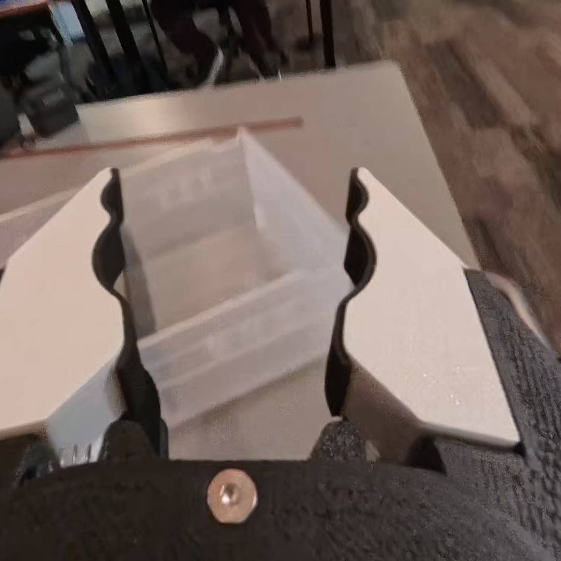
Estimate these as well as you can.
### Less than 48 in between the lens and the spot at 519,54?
Nope

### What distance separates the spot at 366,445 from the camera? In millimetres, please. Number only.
78

